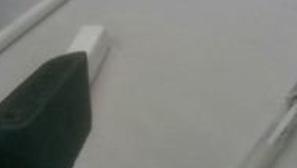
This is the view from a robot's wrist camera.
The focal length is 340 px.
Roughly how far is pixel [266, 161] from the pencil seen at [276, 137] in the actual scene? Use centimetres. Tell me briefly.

My estimate is 1.4 cm.

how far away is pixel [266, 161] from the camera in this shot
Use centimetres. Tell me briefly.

Around 17.5 cm.

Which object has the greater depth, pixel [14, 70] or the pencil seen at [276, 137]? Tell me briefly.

That's pixel [14, 70].

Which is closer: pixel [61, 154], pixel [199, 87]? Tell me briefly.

Pixel [61, 154] is in front.

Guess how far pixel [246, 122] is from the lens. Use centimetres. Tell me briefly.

I'd say 19.6 cm.

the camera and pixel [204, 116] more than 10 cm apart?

Yes

